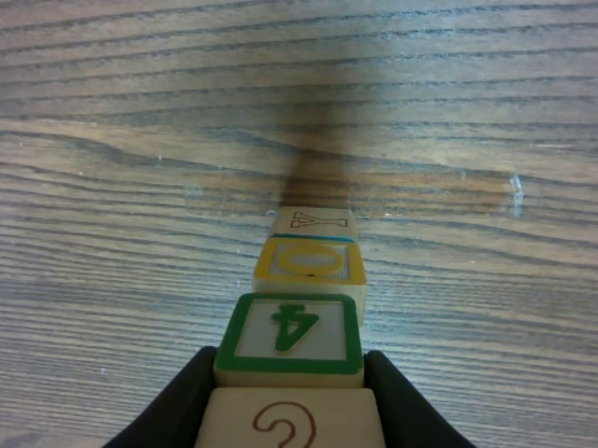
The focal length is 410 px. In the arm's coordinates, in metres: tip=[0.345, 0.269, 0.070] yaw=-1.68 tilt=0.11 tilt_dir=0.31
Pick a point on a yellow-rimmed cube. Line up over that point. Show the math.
Yellow-rimmed cube: pixel (305, 266)
Where the gripper would land: (313, 248)
Error right in the image: about -0.001 m
Error up in the image: about 0.014 m (as if seen from straight overhead; perspective puts the point's pixel below the landing spot)
Image right, in the arm's axes = (cos(yaw), sin(yaw)) = (cos(-1.68), sin(-1.68)) = (-0.109, -0.994)
Image up, in the arm's axes = (-sin(yaw), cos(yaw)) = (0.994, -0.109)
Move = error right * image right + error up * image up = -0.001 * (-0.109, -0.994) + 0.014 * (0.994, -0.109) = (0.014, -0.001) m
Target = tip + move = (0.345, 0.269) + (0.014, -0.001) = (0.359, 0.268) m
Distance to move = sqrt(0.014^2 + (-0.001)^2) = 0.014 m
Already lined up (within 0.02 m)? 0.014 < 0.02, so yes
